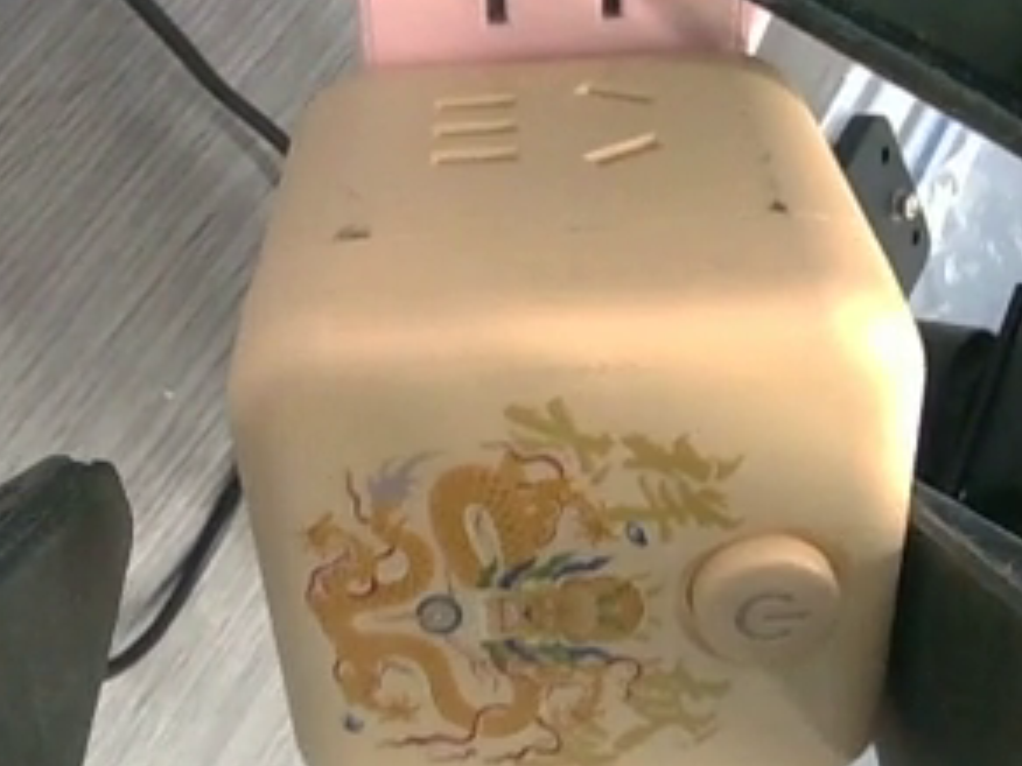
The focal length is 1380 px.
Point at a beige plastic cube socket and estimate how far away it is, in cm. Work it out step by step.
Pixel: (579, 365)
Edges: (241, 447), (919, 410)
Apparent size = sqrt((919 - 241)**2 + (447 - 410)**2) = 679 px
True size ~ 5.5 cm
Depth = focal length * true size / apparent size = 1380 * 5.5 / 679 = 11.2 cm
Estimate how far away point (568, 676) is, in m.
0.12
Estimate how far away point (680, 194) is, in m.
0.12
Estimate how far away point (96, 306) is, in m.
0.25
